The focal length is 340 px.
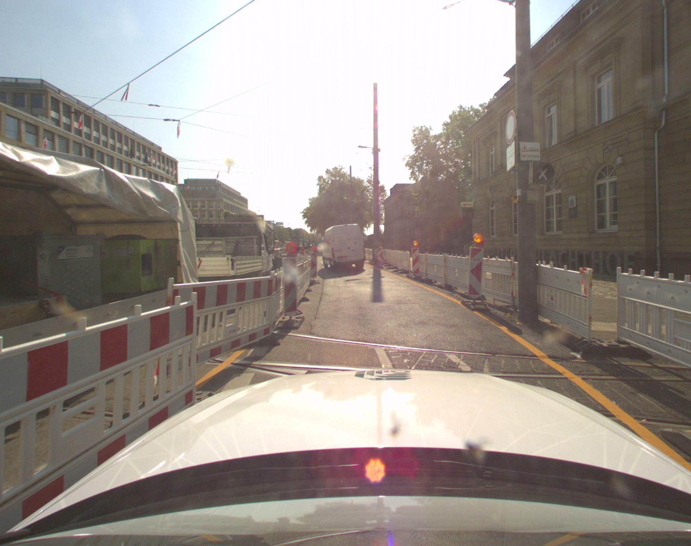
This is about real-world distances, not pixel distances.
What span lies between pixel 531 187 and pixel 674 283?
9.49 metres

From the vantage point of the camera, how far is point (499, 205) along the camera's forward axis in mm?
20887

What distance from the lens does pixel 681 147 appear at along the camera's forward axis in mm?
9667

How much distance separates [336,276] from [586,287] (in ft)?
43.1

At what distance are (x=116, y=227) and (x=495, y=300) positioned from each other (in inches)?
312

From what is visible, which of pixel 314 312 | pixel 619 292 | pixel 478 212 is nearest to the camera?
pixel 619 292

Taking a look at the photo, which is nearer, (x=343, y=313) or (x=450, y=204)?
(x=343, y=313)

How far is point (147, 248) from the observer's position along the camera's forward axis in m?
5.17

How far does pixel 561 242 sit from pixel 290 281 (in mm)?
14261

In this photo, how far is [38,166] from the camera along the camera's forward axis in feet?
166

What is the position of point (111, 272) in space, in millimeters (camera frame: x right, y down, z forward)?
(-3226, -36, 5122)

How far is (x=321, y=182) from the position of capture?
72.7m

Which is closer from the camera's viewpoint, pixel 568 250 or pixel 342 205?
pixel 568 250

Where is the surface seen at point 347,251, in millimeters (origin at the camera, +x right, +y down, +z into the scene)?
(257, -1207, 19023)

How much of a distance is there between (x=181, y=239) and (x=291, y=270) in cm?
195

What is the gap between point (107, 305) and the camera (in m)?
4.68

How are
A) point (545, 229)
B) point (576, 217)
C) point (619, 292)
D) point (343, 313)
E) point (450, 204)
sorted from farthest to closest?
point (450, 204)
point (545, 229)
point (576, 217)
point (343, 313)
point (619, 292)

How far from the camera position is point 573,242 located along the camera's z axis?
47.0 feet

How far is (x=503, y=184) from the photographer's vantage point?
2016 centimetres

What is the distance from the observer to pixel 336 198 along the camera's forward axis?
228ft

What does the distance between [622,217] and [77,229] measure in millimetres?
15932

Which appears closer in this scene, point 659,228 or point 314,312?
point 314,312

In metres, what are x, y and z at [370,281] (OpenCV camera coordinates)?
(1.03, 0.32, 12.99)
